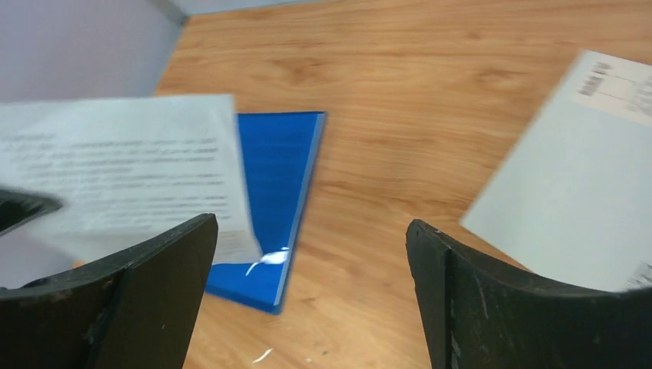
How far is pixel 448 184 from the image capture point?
0.401 metres

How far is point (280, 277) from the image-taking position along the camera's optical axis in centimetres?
46.9

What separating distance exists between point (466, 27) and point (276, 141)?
12.99 inches

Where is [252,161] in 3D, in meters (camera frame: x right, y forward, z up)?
(-0.120, 0.566, 0.036)

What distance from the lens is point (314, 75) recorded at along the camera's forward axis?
0.563 metres

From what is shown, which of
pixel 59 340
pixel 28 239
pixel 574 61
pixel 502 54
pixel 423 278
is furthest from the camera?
pixel 28 239

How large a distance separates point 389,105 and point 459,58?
4.35 inches

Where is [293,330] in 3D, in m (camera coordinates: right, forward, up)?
(-0.039, 0.436, -0.196)

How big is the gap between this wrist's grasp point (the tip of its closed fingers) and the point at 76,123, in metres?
0.204

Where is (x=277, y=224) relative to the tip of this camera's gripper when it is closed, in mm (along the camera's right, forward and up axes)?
(-62, 351, -46)

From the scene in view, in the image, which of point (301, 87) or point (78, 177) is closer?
point (78, 177)

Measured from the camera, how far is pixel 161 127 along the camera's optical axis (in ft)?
0.781

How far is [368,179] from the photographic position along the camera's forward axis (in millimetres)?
454

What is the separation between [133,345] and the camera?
0.086 m

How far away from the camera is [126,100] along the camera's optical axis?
231mm

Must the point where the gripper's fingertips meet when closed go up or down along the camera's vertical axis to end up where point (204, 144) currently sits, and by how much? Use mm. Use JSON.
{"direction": "up", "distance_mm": 47}

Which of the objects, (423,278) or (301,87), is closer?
(423,278)

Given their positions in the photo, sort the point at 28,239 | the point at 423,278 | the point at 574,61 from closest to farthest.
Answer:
the point at 423,278 < the point at 574,61 < the point at 28,239

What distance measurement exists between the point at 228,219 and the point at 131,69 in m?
0.709

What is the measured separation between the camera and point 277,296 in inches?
18.16

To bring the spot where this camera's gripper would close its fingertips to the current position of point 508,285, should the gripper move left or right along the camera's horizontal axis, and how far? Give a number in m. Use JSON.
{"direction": "right", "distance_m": 0.046}

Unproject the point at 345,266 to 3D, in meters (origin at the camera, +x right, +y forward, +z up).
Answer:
(0.030, 0.430, -0.109)

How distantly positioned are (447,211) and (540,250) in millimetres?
101

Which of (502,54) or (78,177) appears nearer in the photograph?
(78,177)

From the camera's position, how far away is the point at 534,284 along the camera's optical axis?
7.3cm

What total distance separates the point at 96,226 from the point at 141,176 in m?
0.075

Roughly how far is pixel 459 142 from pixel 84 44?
796 mm
